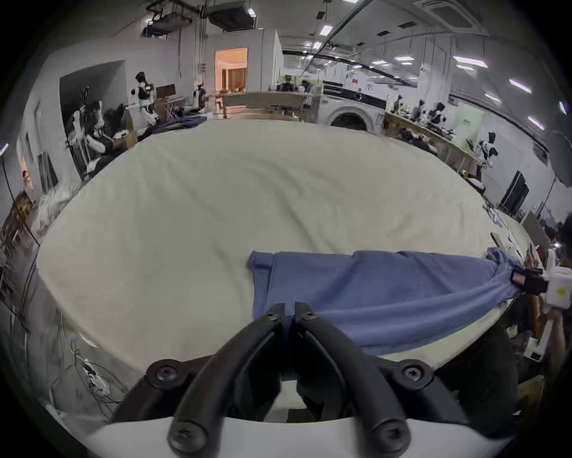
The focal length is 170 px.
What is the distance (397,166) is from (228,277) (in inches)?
24.55

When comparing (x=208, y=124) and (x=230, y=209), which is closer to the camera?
(x=230, y=209)

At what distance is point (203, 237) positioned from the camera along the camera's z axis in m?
0.220

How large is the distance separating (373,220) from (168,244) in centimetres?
33.3

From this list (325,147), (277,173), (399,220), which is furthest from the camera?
(325,147)

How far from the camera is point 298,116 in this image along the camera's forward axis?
150.2 centimetres

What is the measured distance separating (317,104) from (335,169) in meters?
1.140

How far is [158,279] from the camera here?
0.556 ft

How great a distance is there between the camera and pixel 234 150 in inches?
17.41

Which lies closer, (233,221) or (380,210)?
(233,221)

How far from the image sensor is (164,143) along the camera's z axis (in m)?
0.509

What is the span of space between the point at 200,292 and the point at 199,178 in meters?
0.254

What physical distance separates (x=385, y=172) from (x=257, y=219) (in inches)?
16.68

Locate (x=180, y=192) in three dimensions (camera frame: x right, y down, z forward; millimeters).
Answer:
(-206, -72, 286)

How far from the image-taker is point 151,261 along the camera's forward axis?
0.603 ft

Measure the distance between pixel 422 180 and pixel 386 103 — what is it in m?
1.137

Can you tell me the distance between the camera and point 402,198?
343mm

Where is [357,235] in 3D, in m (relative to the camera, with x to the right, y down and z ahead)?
(0.110, 0.009, 0.247)

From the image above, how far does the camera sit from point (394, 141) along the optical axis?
0.878 m

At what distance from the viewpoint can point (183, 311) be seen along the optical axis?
15.0cm

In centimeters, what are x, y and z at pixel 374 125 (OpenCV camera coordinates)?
(77.9, -91.7, 118.2)

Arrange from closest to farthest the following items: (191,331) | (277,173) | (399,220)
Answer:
1. (191,331)
2. (399,220)
3. (277,173)

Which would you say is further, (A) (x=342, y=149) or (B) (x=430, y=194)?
(A) (x=342, y=149)
